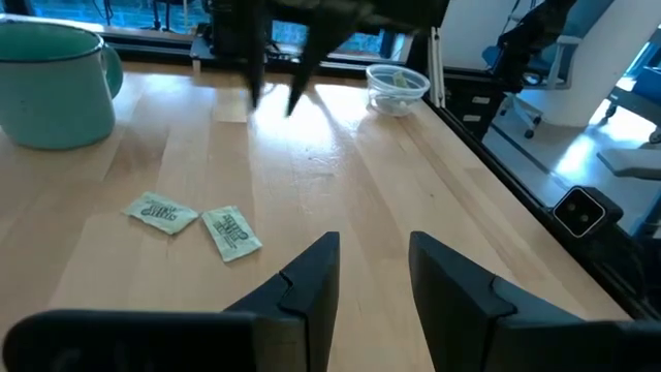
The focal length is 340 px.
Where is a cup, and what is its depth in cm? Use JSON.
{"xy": [60, 65], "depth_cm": 29.8}
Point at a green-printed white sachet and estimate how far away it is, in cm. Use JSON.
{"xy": [155, 210], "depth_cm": 30.4}
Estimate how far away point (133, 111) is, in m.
0.43
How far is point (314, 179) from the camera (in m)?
0.38
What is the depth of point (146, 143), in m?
0.38
